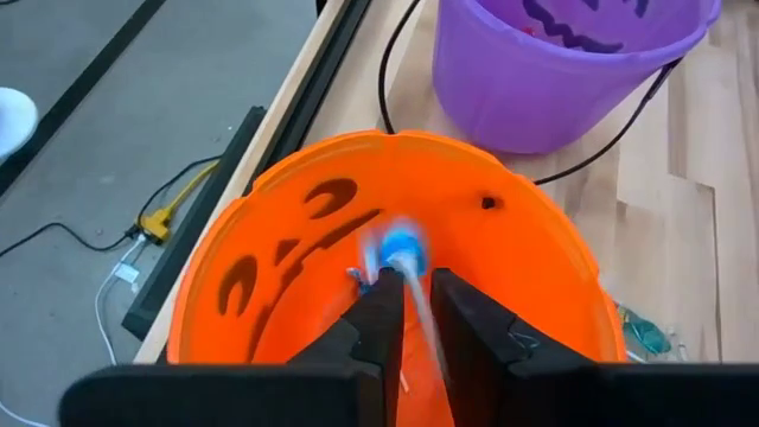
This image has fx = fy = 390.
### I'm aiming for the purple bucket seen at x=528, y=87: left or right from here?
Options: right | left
right

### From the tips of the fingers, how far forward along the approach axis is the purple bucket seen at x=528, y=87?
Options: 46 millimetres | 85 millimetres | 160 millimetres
160 millimetres

